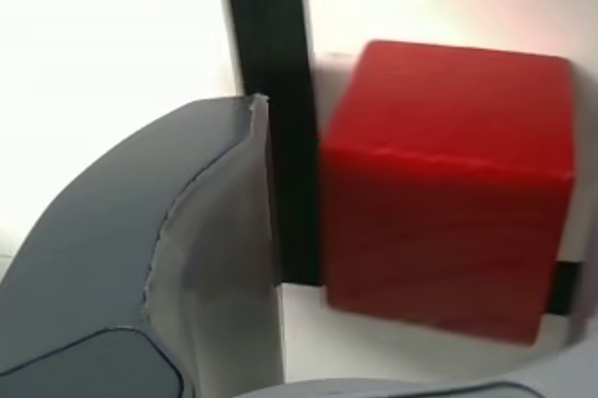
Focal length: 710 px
<question>Is the width of the red cube above 20 mm? (Y/N)</question>
<answer>Y</answer>
